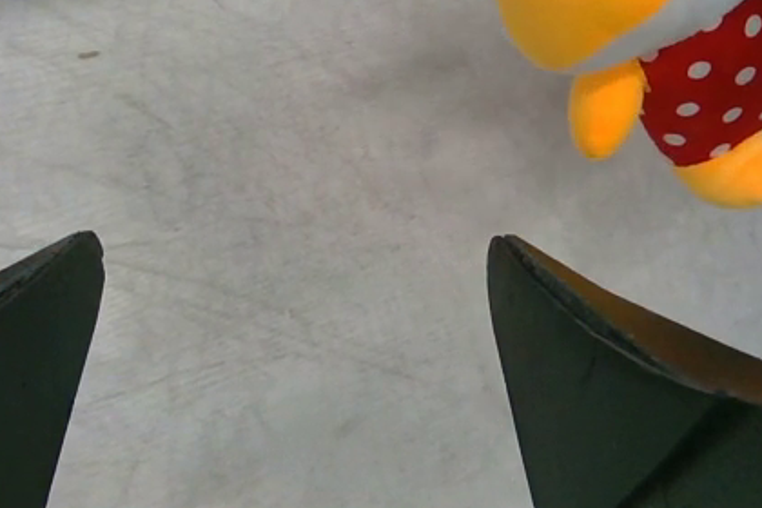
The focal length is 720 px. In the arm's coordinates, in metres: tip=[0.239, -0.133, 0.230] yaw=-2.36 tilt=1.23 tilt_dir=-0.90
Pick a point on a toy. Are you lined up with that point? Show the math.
Toy: at (670, 17)
Going straight down, the gripper lands at: (182, 339)
Error right in the image ≈ 0.134 m
Error up in the image ≈ 0.094 m
Image right, in the arm's axes = (cos(yaw), sin(yaw)) = (cos(-2.36), sin(-2.36)) = (-0.710, -0.704)
Image up, in the arm's axes = (-sin(yaw), cos(yaw)) = (0.704, -0.710)
Move = error right × image right + error up × image up = 0.134 × (-0.710, -0.704) + 0.094 × (0.704, -0.710) = (-0.029, -0.161) m
New position = tip + move = (0.239, -0.133) + (-0.029, -0.161) = (0.210, -0.294) m
Length of the move = √((-0.029)² + (-0.161)²) = 0.164 m
Lined up (within 0.02 m)? 0.164 ≥ 0.02, so no
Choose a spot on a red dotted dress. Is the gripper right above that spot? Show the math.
Red dotted dress: at (746, 71)
Going straight down, the gripper lands at: (182, 339)
Error right in the image ≈ 0.186 m
Error up in the image ≈ 0.091 m
Image right, in the arm's axes = (cos(yaw), sin(yaw)) = (cos(-2.36), sin(-2.36)) = (-0.710, -0.704)
Image up, in the arm's axes = (-sin(yaw), cos(yaw)) = (0.704, -0.710)
Move = error right × image right + error up × image up = 0.186 × (-0.710, -0.704) + 0.091 × (0.704, -0.710) = (-0.068, -0.196) m
New position = tip + move = (0.239, -0.133) + (-0.068, -0.196) = (0.171, -0.329) m
Length of the move = √((-0.068)² + (-0.196)²) = 0.207 m
Lined up (within 0.02 m)? 0.207 ≥ 0.02, so no
